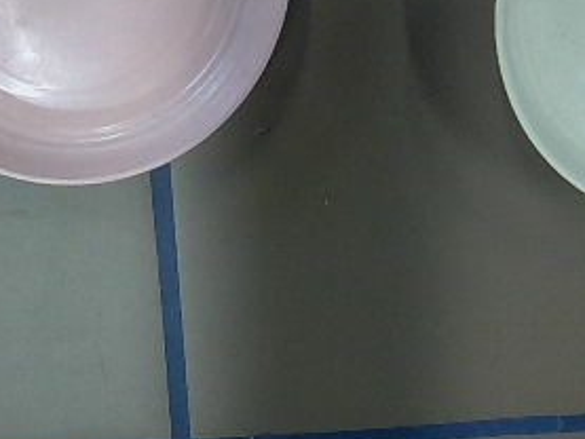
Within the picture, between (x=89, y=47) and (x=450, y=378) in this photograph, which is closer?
(x=89, y=47)

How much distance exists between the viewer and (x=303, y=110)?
1.579 feet

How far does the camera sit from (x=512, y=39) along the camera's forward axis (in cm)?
45.8

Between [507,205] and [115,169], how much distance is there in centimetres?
19.5

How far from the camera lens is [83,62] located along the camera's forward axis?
18.20 inches

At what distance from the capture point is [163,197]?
489 millimetres

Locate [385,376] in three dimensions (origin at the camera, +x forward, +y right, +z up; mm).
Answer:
(527, 48, -83)

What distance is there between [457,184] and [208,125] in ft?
0.425

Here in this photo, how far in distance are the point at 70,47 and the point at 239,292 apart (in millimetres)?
150

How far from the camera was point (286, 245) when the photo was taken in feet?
1.645

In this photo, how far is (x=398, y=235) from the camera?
1.655ft

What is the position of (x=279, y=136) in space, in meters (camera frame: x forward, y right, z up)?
(0.484, -0.006, 0.041)

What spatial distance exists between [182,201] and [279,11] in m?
0.107

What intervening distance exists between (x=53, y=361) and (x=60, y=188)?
0.310 ft

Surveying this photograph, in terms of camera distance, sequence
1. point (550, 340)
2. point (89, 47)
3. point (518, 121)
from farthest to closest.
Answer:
point (550, 340) → point (518, 121) → point (89, 47)

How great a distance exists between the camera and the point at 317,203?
1.627 ft

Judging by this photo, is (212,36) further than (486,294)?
No

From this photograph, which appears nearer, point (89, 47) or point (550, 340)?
point (89, 47)

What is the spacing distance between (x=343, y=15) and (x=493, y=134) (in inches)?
3.70

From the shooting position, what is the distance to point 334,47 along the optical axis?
473 mm

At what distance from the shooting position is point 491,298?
1.701 ft

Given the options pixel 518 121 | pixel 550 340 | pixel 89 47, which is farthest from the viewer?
pixel 550 340

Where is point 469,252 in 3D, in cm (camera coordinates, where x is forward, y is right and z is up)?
(51.0, 8.9, -1.6)
